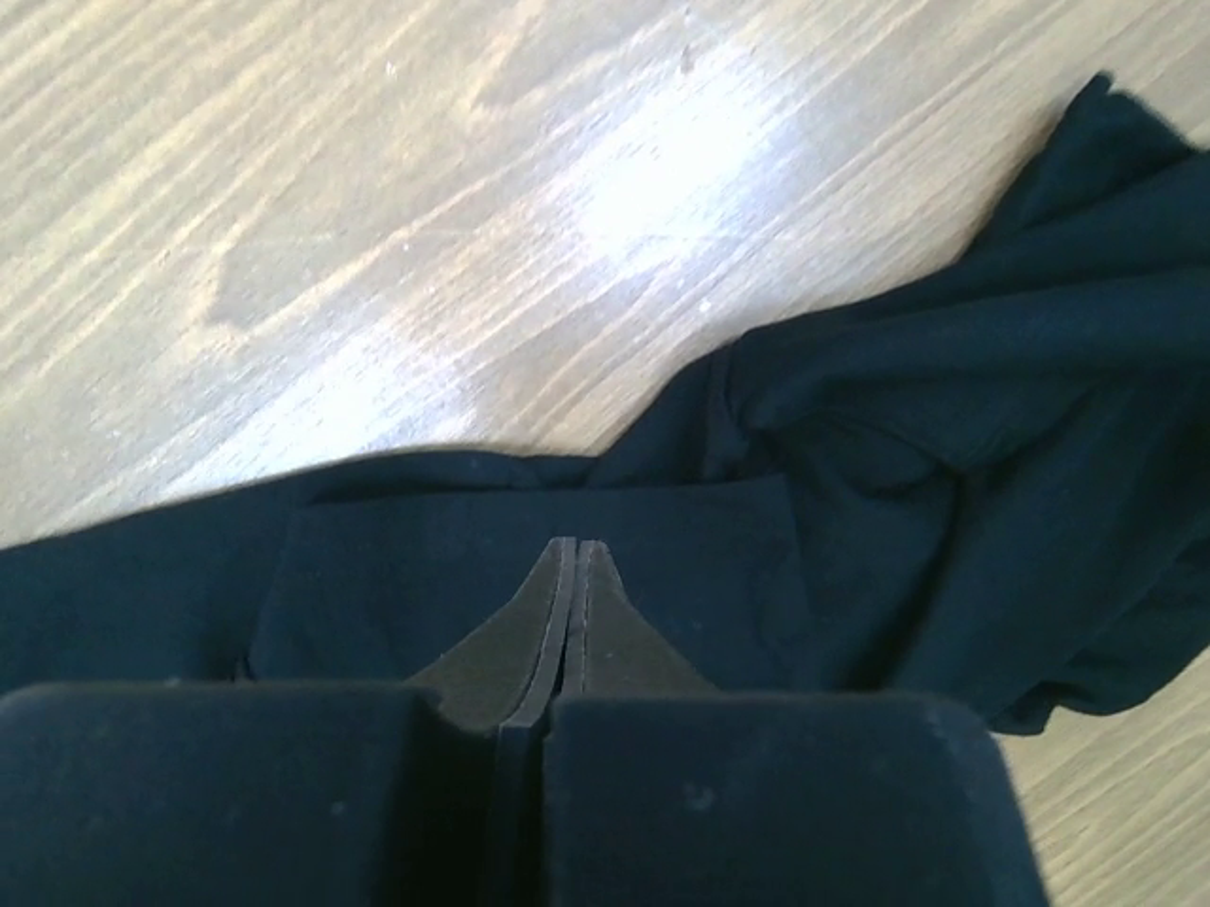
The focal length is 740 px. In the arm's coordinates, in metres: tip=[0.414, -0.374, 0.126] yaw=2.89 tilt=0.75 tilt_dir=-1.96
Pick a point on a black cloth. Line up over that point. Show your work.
Black cloth: at (934, 486)
Spot straight below the gripper: (555, 482)
Offset right in the picture: about 0.125 m
Offset up in the picture: about -0.003 m
Picture right, in the arm's axes = (cos(yaw), sin(yaw)) = (cos(2.89), sin(2.89)) = (-0.969, 0.249)
Picture up, in the arm's axes = (-sin(yaw), cos(yaw)) = (-0.249, -0.969)
Move = offset right * picture right + offset up * picture up = 0.125 * (-0.969, 0.249) + (-0.003) * (-0.249, -0.969) = (-0.120, 0.034) m
New position = tip + move = (0.414, -0.374) + (-0.120, 0.034) = (0.294, -0.340) m
Length of the move = sqrt((-0.120)^2 + 0.034^2) = 0.125 m
Lined up before moving (within 0.02 m)? 0.125 >= 0.02, so no
